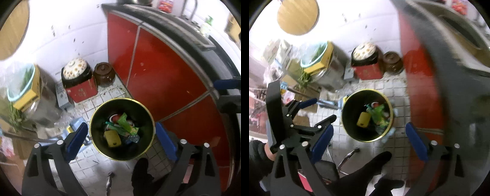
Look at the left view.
So how far away from us is the patterned lid at pixel [75, 69] in this picture? -> 62.1 cm
Am I right that the brown jar at pixel [104, 74] is closer to the camera than the surface at [128, 31], or not? -> no
From the camera's point of view, which is nearer: the surface at [177, 65] or the red cabinet at pixel [158, 72]? -> the surface at [177, 65]
If I'm looking through this camera, how far away is the surface at [116, 66]? -> 81.5 cm
